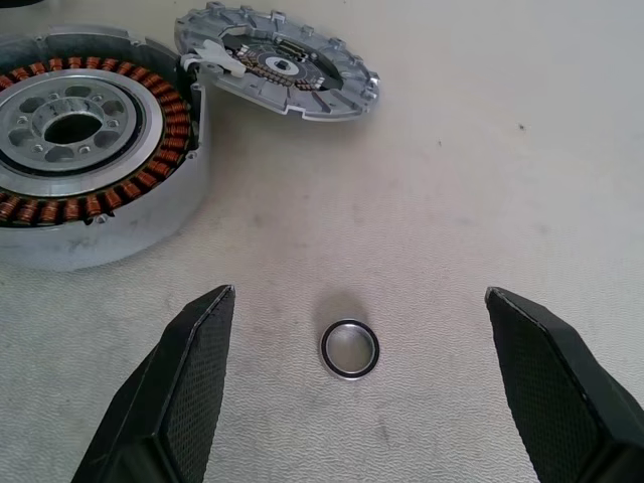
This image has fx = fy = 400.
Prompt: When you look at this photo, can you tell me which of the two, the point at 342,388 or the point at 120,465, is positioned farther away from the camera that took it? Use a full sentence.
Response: Of the point at 342,388 and the point at 120,465, the one farther from the camera is the point at 342,388.

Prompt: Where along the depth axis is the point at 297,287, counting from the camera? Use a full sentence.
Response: Seen from the camera, the point at 297,287 lies at a depth of 13.5 cm.

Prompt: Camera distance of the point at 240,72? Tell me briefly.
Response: The scene depth at the point at 240,72 is 15.2 cm.

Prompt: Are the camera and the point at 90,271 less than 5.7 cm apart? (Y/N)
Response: N

